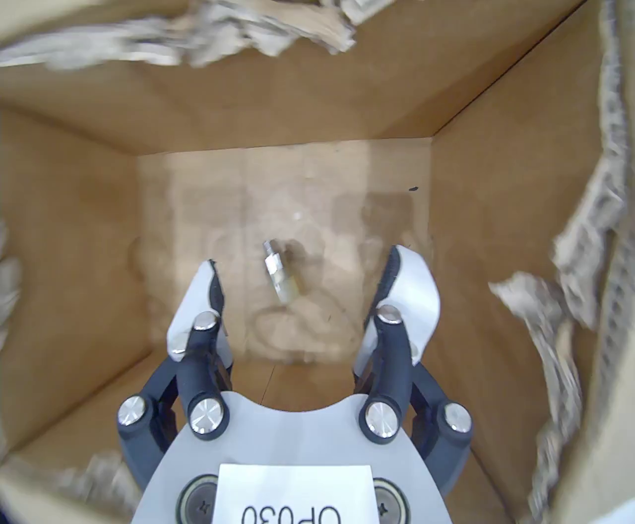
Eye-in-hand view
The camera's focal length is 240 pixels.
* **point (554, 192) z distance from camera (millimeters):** 207
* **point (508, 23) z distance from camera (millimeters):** 187
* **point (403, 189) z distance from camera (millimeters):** 471
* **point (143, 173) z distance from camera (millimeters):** 525
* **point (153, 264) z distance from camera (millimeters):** 542
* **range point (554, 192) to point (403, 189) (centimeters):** 27.7
